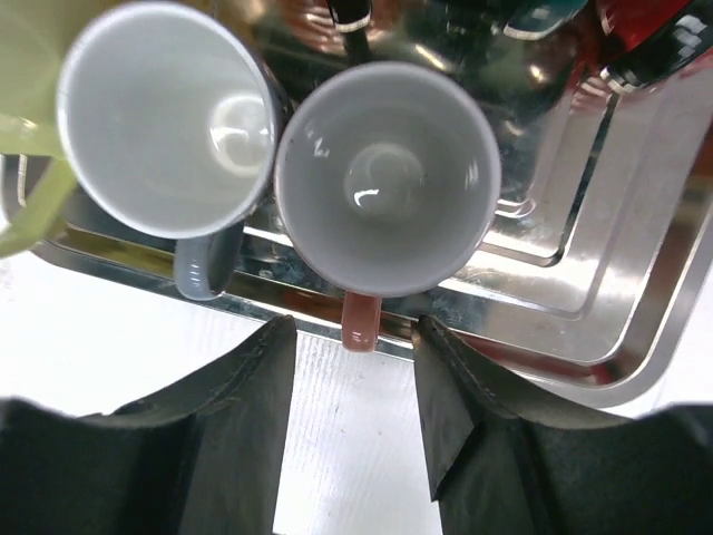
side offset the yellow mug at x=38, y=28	3.4 in left
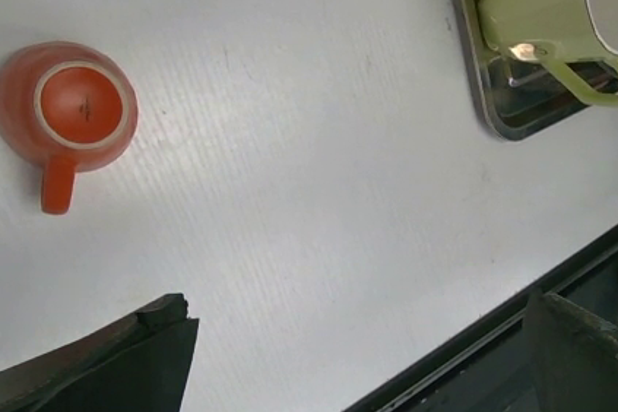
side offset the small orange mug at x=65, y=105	5.0 in left
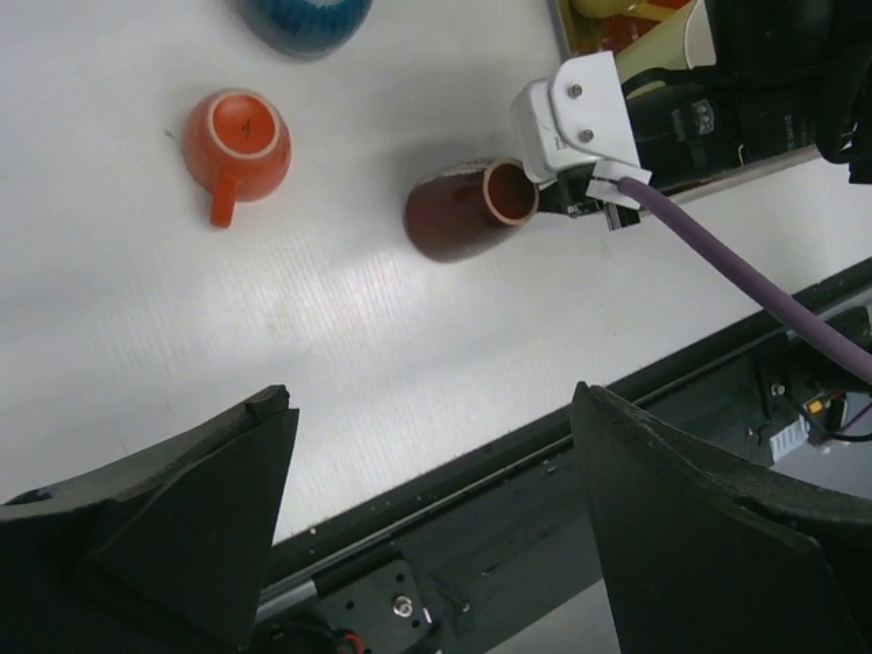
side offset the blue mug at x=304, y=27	3.1 in left
